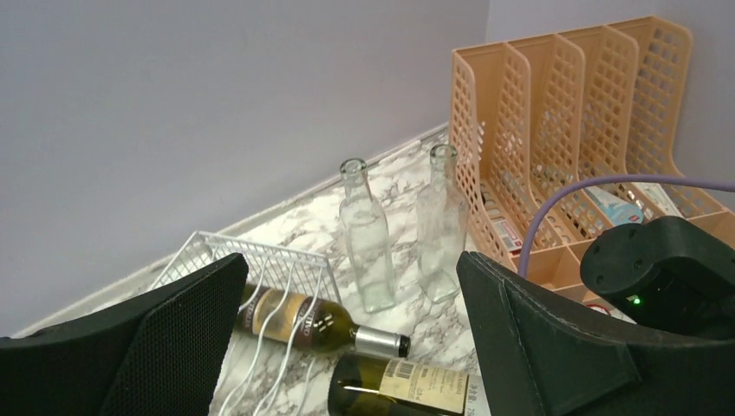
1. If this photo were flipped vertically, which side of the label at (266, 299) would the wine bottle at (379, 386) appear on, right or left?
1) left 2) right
2
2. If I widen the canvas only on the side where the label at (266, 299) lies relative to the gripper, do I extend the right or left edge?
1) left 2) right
1
